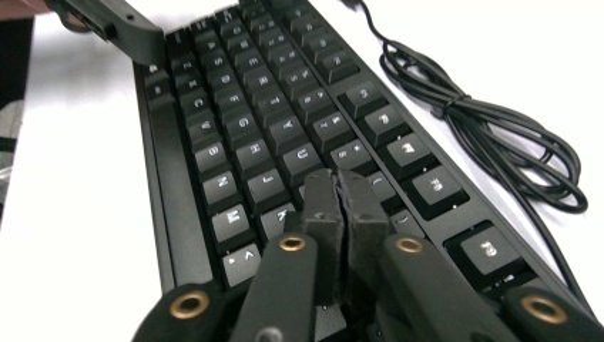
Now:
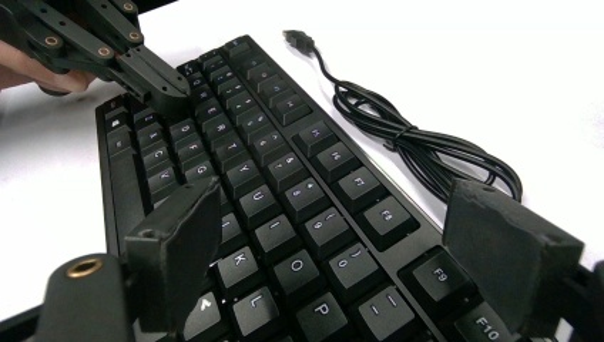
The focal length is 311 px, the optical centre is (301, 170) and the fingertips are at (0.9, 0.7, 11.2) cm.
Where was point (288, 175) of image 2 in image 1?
[334, 136]
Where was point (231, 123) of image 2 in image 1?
[274, 76]
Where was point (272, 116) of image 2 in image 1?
[317, 72]
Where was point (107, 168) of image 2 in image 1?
[146, 114]
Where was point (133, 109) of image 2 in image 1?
[170, 54]
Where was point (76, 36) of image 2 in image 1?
out of view
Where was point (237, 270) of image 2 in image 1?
[280, 224]
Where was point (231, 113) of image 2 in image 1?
[274, 66]
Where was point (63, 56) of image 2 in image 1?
out of view
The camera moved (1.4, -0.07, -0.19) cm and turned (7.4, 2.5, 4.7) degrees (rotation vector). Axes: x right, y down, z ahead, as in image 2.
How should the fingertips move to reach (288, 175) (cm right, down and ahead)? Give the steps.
Same point in image 1: (334, 136)
Lens distortion: small
With the camera's turn undone = (334, 136) rotated by (-7.4, -2.5, -4.7) degrees = (319, 174)
Disparity in x = 319 − 288 = 31 px
Pixels from centre = 319 − 301 = 18 px
Depth = (focal length × move right − pixels from centre × move ahead) ÷ disparity = (311 × 1.4 − 18 × (-0.19)) ÷ 31 = (435.4 − (-3.42)) ÷ 31 = 438.82 ÷ 31 = 14.2 cm
Right of the camera = (x − centre x) × depth ÷ focal length = (288 − 301) × 14.2 ÷ 311 = -0.6 cm
Down from the camera = (y − centre y) × depth ÷ focal length = (175 − 170) × 14.2 ÷ 311 = 0.2 cm
Offset = (right, down, depth) − fingertips = (-0.6, 0.2, 14.2) − (0.9, 0.7, 11.2) = (-1.5, -0.5, 3.0) cm
Is that point where the fingertips would close? no
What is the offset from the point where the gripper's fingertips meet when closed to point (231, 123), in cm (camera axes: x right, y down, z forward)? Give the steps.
Same point in image 1: (274, 76)
Lens distortion: small
With the camera's turn undone = (274, 76) rotated by (-7.4, -2.5, -4.7) degrees = (255, 121)
Disparity in x = 255 − 231 = 24 px
Pixels from centre = 255 − 301 = -46 px
Depth = (focal length × move right − pixels from centre × move ahead) ÷ disparity = (311 × 1.4 − (-46) × (-0.19)) ÷ 24 = (435.4 − 8.74) ÷ 24 = 426.66 ÷ 24 = 17.8 cm
Right of the camera = (x − centre x) × depth ÷ focal length = (231 − 301) × 17.8 ÷ 311 = -4.0 cm
Down from the camera = (y − centre y) × depth ÷ focal length = (123 − 170) × 17.8 ÷ 311 = -2.7 cm
Offset = (right, down, depth) − fingertips = (-4.0, -2.7, 17.8) − (0.9, 0.7, 11.2) = (-4.9, -3.4, 6.6) cm
Is that point where the fingertips would close? no
